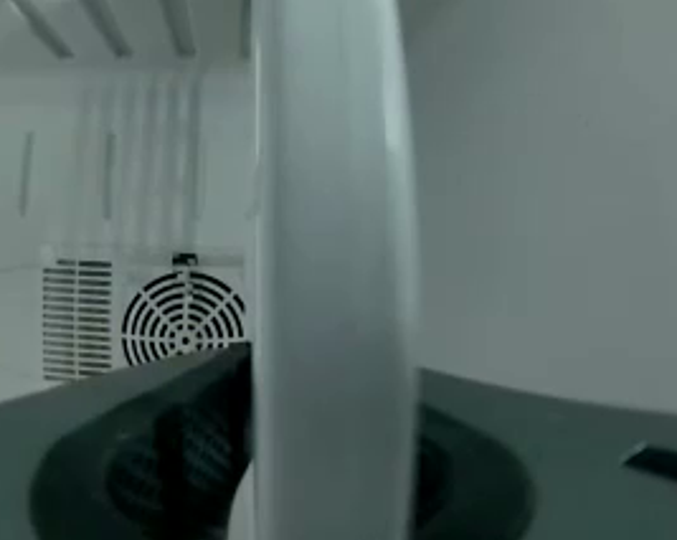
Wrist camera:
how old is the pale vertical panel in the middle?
The photo can't tell me its age.
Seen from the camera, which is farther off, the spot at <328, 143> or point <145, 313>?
point <145, 313>
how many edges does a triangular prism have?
A triangular prism has nine edges.
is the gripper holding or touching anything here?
I can't tell for sure, because a big pale upright object blocks the middle of the view.
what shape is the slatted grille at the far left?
It's rectangular.
